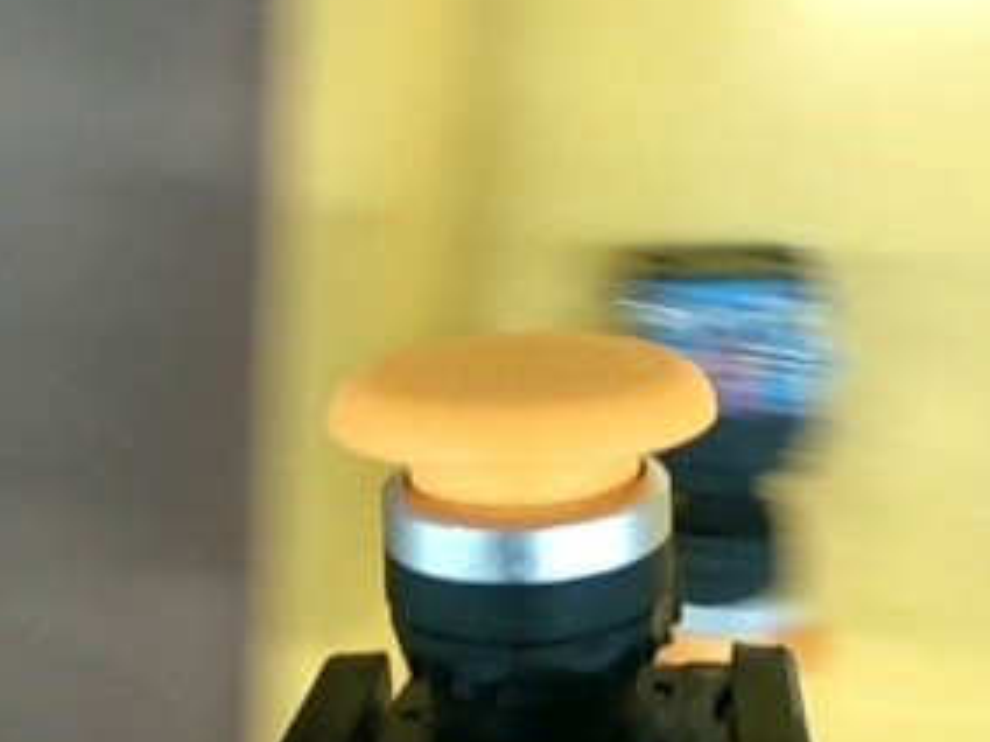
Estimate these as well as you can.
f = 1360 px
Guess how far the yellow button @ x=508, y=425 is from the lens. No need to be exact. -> 13 centimeters
